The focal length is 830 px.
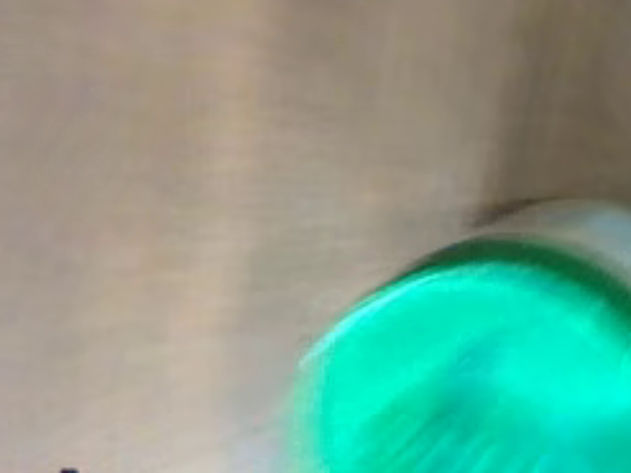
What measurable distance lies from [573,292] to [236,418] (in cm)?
14.5

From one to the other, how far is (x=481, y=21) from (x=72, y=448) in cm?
18.3

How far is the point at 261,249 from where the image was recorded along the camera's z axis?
0.766ft

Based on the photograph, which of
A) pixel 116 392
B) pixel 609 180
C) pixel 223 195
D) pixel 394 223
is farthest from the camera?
pixel 116 392

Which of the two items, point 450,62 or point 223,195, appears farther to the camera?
point 223,195

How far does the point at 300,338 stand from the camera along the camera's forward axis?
233mm

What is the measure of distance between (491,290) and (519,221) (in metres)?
0.067

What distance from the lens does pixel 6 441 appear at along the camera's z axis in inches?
11.45

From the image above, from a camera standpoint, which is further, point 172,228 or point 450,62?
point 172,228

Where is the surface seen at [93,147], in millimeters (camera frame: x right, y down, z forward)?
(-61, -26, 254)

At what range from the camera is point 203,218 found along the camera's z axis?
240 millimetres

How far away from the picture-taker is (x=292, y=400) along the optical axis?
0.777 ft

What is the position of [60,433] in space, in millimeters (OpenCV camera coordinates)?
(-77, 61, 280)

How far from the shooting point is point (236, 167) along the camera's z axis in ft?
0.763

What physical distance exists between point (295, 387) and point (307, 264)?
0.035 metres

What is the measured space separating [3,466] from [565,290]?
8.96 inches

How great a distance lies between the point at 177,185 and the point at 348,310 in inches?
2.38

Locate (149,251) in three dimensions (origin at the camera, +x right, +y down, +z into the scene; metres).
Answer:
(-0.045, 0.004, 0.251)

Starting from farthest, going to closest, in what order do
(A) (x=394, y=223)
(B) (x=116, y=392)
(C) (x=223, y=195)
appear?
(B) (x=116, y=392) → (C) (x=223, y=195) → (A) (x=394, y=223)

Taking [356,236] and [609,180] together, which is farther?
[356,236]

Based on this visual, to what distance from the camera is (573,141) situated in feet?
0.617

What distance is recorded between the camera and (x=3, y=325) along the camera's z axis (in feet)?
0.927

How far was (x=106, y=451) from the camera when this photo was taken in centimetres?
27.2
